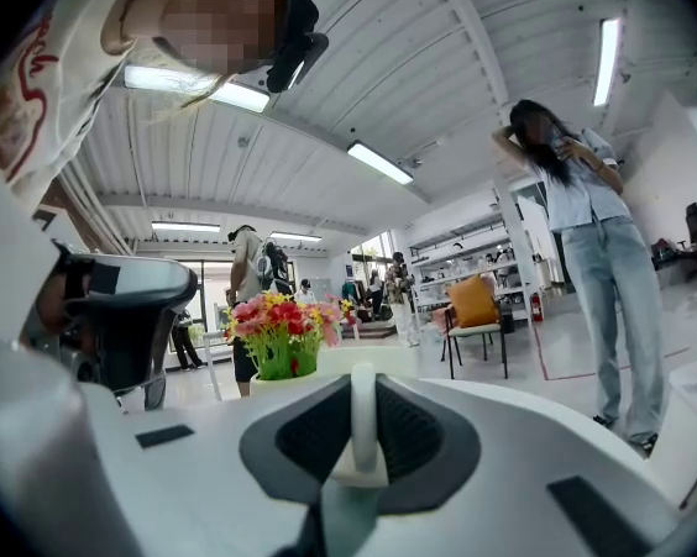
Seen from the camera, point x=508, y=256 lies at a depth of 266 cm.
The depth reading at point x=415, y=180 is 322 cm.
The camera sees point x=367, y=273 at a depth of 563 cm.
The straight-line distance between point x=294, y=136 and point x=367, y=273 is 419 cm.
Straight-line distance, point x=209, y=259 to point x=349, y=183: 408 cm.
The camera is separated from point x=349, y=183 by 311 cm.
